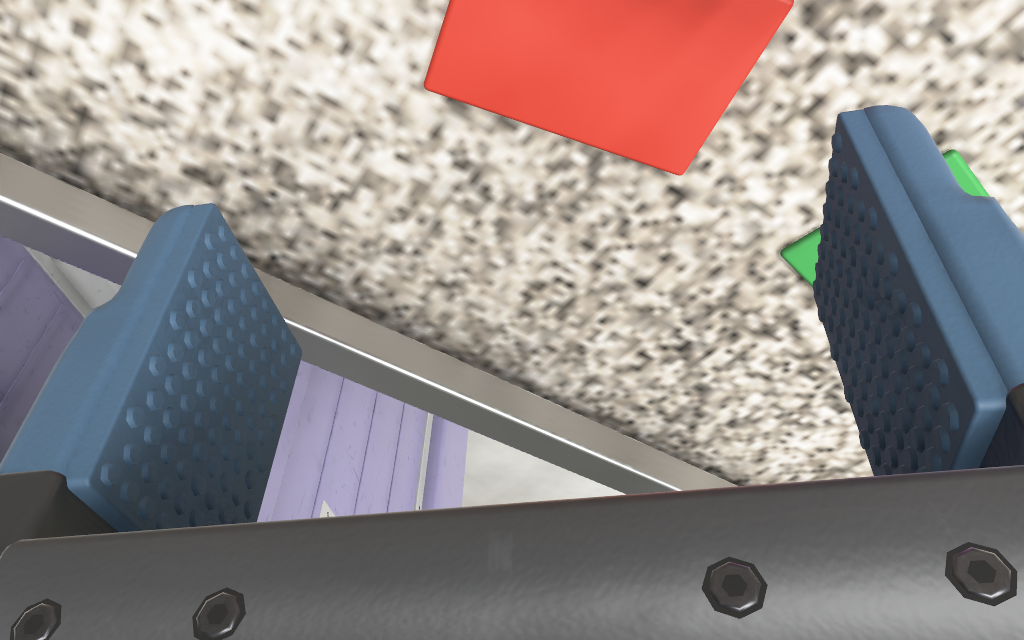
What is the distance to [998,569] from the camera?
0.187ft

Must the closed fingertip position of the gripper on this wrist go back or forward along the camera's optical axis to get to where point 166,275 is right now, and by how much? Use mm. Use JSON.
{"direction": "back", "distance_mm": 18}

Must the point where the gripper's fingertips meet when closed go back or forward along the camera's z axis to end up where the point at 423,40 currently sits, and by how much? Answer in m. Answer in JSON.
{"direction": "forward", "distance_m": 0.048}

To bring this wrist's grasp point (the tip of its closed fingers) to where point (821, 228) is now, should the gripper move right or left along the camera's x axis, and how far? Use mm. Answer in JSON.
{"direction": "right", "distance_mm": 46}

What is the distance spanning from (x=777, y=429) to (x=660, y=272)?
9.4 centimetres

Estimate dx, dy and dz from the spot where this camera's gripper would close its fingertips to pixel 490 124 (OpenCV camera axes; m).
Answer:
(-0.008, -0.037, 0.063)

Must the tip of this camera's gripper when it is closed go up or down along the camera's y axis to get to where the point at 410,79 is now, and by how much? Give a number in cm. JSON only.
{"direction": "up", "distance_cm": 4.6}

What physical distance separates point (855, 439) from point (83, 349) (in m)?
0.262

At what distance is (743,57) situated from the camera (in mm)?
176

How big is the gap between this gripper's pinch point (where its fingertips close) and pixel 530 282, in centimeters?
10.3

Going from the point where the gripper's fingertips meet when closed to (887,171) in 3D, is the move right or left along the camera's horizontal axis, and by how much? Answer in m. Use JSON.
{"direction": "right", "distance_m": 0.045}

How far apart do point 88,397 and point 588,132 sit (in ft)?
0.430

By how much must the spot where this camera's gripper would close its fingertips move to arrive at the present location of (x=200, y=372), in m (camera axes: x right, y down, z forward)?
(-0.049, 0.020, -0.016)

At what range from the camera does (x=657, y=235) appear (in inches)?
8.61

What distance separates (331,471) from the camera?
73.4 centimetres

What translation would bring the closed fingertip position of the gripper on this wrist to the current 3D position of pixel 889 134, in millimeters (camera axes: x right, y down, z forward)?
(47, -13, -28)

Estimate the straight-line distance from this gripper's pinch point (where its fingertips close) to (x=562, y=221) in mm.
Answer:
87

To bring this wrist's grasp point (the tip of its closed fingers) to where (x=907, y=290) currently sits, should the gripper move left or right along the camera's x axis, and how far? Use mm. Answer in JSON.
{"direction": "right", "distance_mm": 43}

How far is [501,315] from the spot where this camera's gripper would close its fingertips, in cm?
11.4

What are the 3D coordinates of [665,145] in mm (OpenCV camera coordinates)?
(38, -44, 194)
